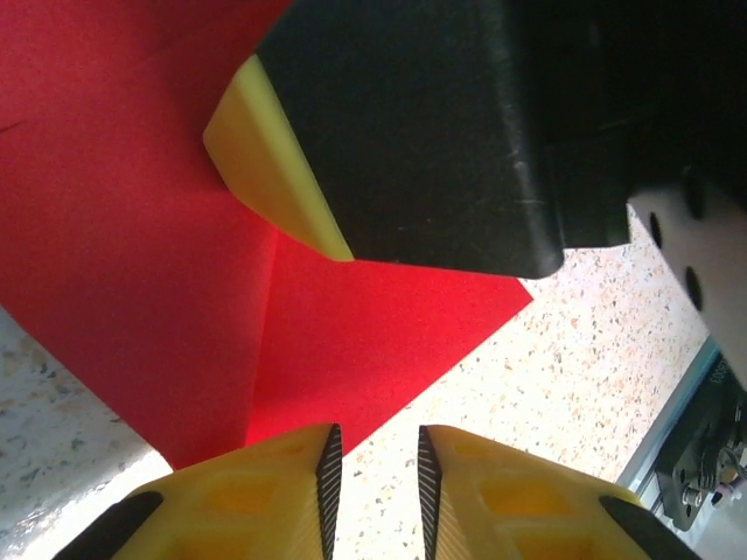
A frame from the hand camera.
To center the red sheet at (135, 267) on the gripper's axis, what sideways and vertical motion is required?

0.050 m to the left / 0.033 m up

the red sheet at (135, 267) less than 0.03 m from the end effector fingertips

no

